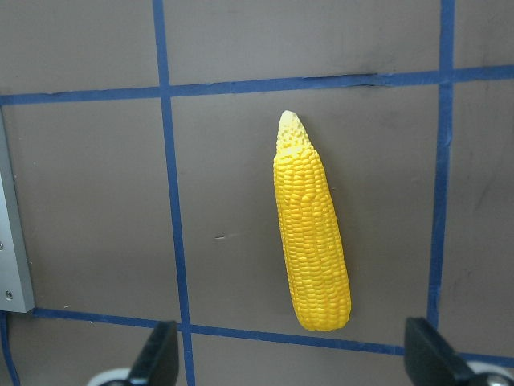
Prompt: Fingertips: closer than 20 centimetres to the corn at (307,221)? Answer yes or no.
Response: Yes

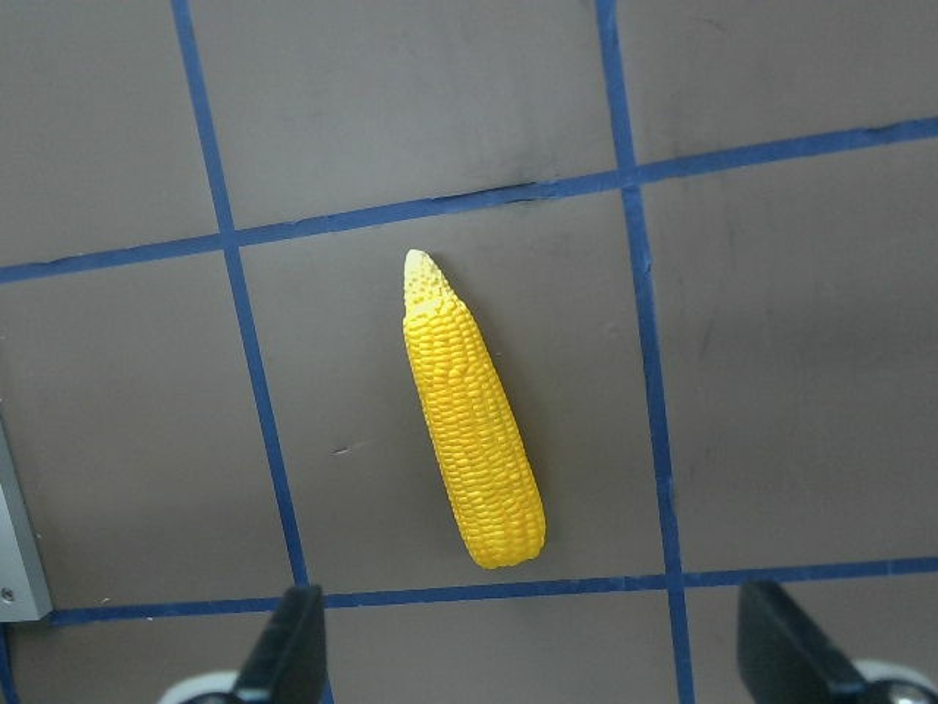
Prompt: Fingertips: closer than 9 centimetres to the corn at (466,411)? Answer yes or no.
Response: No

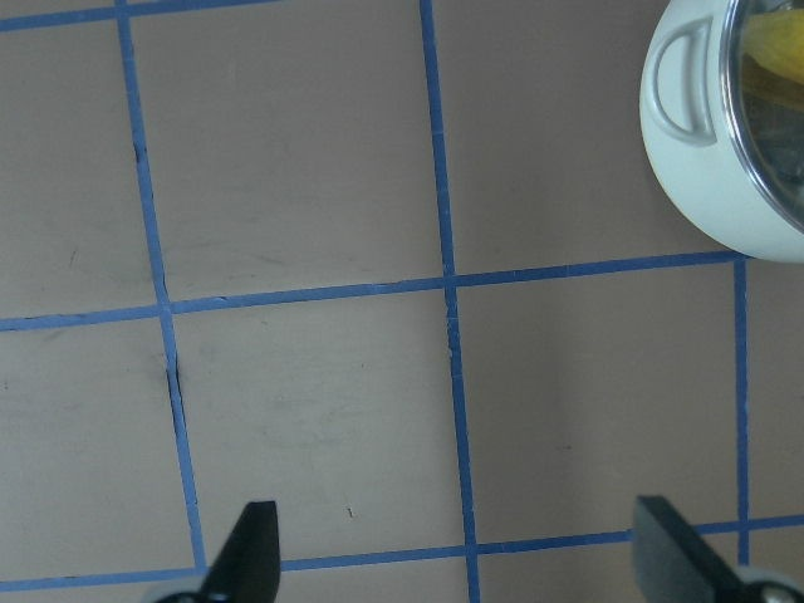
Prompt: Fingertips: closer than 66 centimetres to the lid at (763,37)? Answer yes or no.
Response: Yes

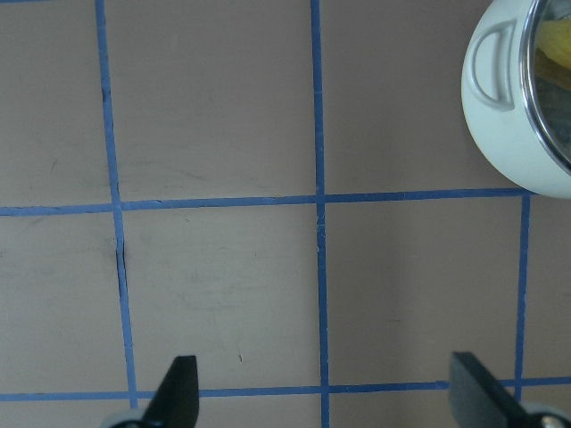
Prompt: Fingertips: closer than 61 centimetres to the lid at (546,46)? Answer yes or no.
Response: Yes

